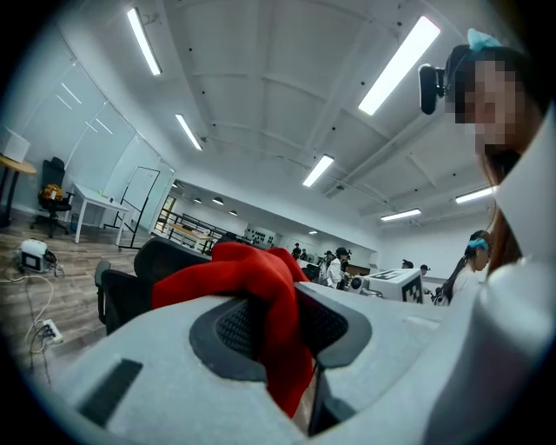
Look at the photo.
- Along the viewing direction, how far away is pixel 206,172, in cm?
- Roughly 415.8 centimetres from the viewpoint.
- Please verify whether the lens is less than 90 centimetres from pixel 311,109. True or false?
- False
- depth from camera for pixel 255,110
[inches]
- It's 98.8 inches away.
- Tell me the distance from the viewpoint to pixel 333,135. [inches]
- 98.2 inches, roughly.
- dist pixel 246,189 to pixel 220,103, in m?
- About 2.619 metres apart.
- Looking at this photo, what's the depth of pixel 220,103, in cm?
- 242.7 centimetres or so.
